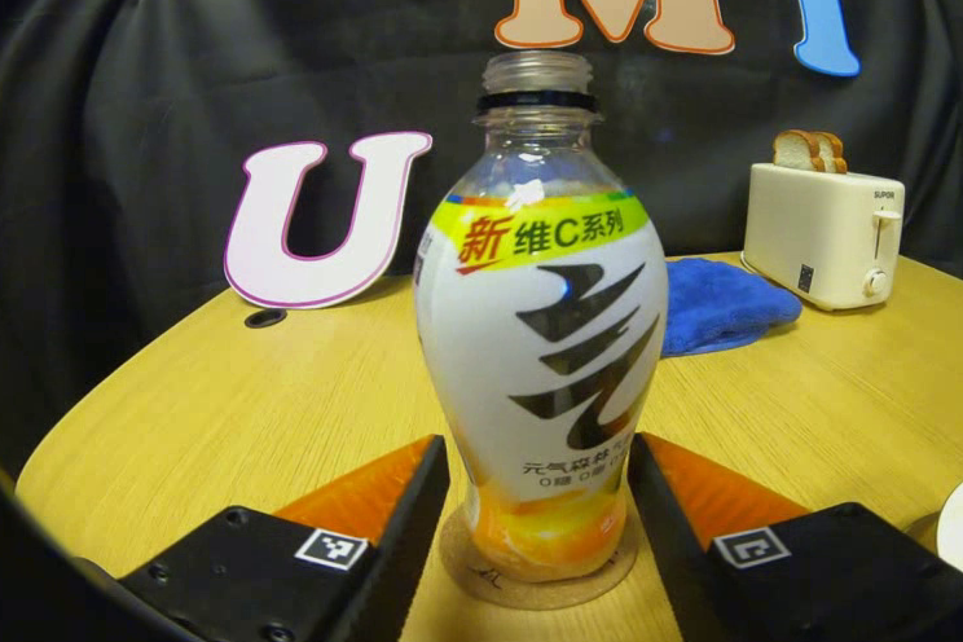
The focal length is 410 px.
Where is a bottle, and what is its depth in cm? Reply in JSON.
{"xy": [537, 259], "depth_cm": 7.8}
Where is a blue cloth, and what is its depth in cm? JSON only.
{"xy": [728, 304], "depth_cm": 36.1}
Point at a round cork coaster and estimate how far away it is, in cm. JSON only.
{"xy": [474, 570], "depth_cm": 12.9}
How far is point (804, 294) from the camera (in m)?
0.409
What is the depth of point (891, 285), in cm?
36.1
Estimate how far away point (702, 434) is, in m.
0.234
